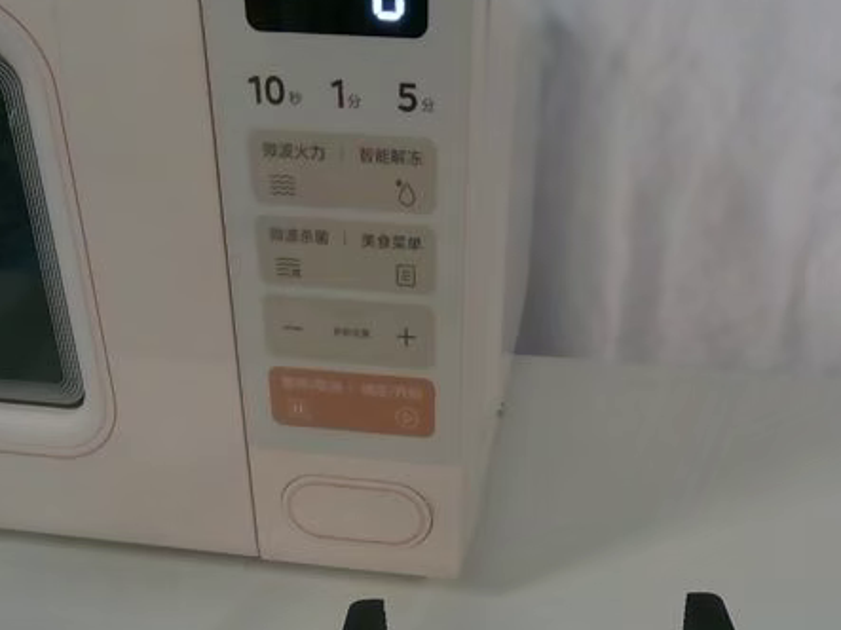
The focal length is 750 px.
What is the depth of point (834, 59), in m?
0.50
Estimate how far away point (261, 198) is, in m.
0.23
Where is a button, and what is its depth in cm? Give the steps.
Position in the image: (355, 515)
Endpoints: (284, 505), (432, 518)
Span in pixels = √((432 - 284)² + (518 - 505)²) = 149 px
Real span ≈ 5.6 cm
Depth = focal length × real span / span in pixels = 750 × 5.6 / 149 = 28.2 cm
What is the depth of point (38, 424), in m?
0.28
